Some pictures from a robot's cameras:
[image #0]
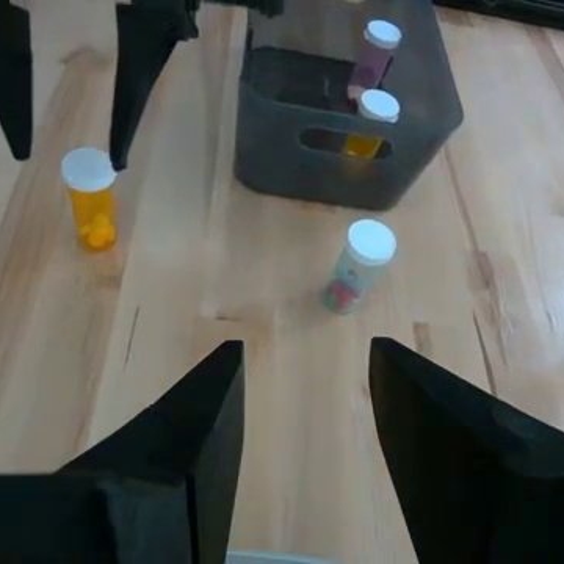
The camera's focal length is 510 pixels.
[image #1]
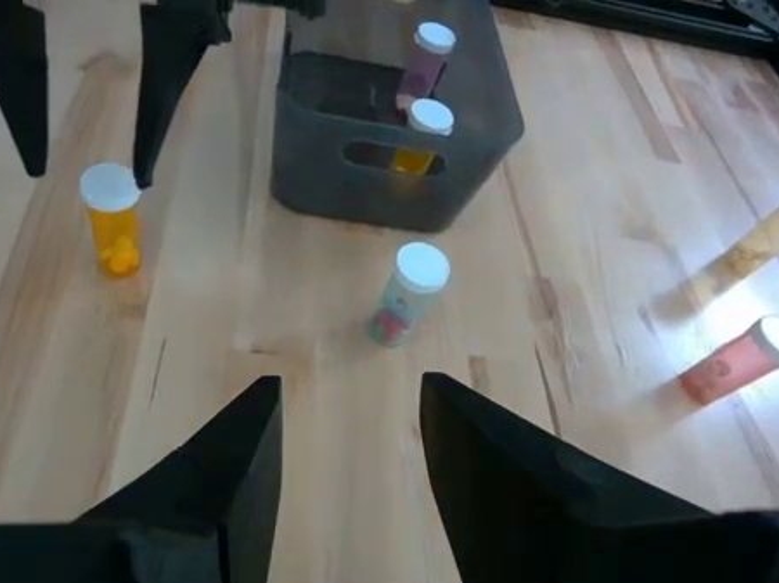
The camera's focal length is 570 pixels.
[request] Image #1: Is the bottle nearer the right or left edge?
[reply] left
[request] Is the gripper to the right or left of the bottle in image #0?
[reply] right
